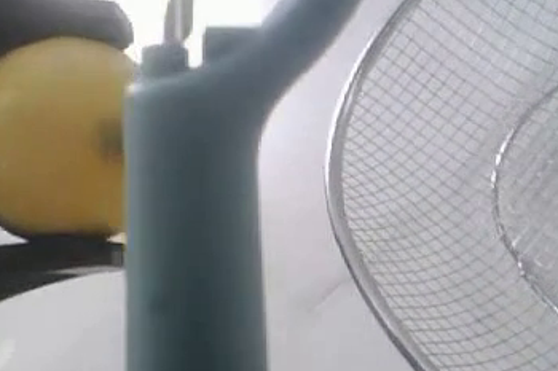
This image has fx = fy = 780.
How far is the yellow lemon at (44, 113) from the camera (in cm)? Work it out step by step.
Physical size ≈ 5.0 cm
Opposite edges: (36, 234), (50, 40)
Size in the image = √((50 - 36)² + (234 - 40)²) = 195 px
Distance from the camera = focal length × physical size / size in the image = 780 × 5.0 / 195 = 20.0 cm
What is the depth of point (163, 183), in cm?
10.5
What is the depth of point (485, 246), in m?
0.34
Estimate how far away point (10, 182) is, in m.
0.20
